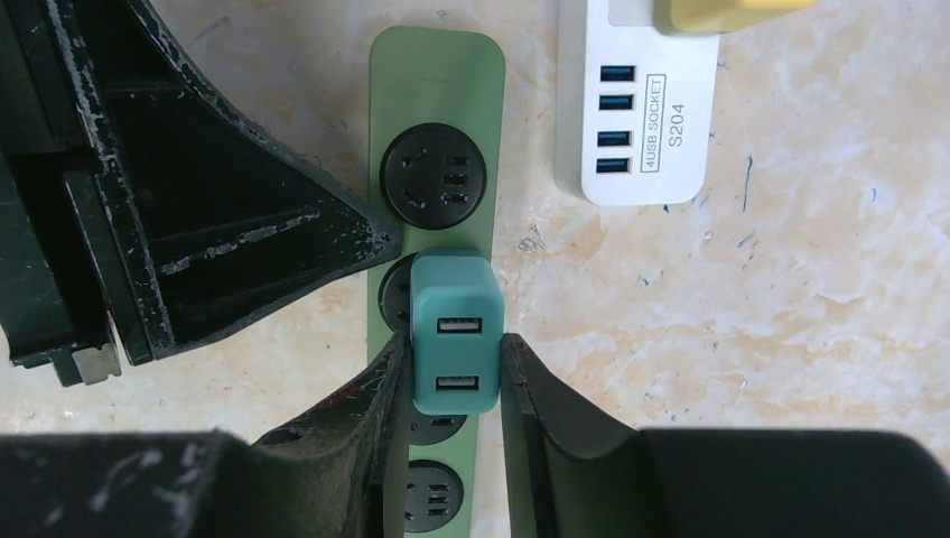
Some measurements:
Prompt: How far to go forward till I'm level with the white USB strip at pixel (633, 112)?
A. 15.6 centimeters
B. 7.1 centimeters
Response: B

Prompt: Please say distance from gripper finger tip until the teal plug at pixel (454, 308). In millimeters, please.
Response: 19 millimeters

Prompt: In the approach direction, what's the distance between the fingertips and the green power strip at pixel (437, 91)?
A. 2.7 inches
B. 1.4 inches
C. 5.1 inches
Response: A

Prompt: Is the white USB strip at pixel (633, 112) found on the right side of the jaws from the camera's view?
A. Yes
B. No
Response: A

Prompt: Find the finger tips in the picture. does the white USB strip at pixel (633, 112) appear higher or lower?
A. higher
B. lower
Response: A

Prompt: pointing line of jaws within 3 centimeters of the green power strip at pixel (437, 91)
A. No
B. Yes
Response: A

